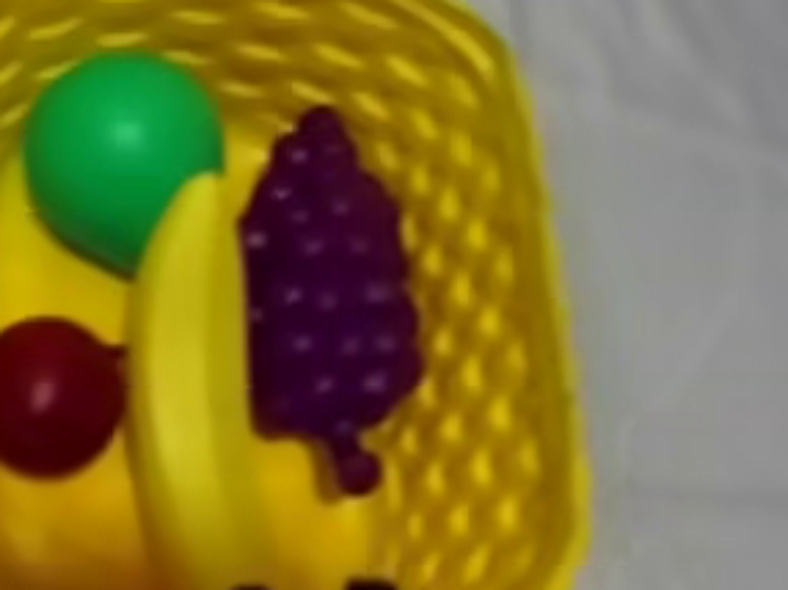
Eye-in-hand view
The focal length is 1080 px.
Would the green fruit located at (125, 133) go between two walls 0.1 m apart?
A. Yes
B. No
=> A
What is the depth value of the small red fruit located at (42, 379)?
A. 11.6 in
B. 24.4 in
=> A
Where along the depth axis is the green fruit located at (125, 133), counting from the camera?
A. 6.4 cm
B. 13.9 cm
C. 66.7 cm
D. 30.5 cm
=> D
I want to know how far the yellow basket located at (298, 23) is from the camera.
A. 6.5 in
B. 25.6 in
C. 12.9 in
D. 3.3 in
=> C
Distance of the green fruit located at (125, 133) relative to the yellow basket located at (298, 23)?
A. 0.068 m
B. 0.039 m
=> A
